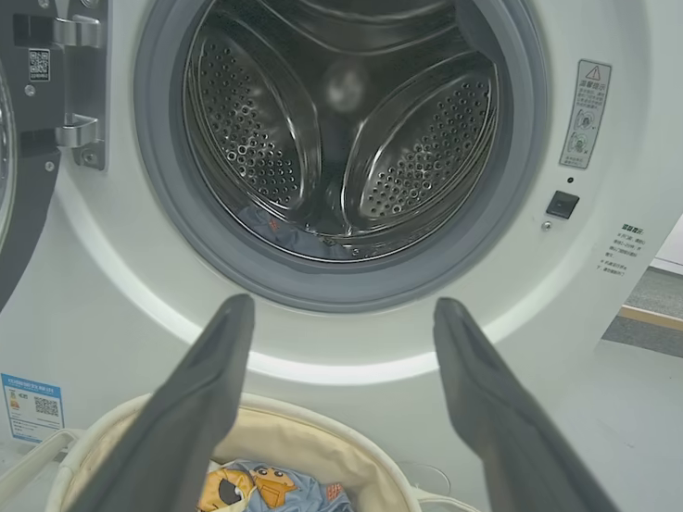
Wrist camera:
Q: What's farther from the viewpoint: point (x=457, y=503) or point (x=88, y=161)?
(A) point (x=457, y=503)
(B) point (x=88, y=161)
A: A
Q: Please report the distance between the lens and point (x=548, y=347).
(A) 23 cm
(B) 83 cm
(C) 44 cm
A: C
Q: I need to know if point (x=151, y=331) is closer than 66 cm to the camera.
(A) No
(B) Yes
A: B
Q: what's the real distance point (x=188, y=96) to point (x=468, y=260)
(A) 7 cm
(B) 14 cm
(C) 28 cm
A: C
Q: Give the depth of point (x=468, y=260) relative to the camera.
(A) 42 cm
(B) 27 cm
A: A
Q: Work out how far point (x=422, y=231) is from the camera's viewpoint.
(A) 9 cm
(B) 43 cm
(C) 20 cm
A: B
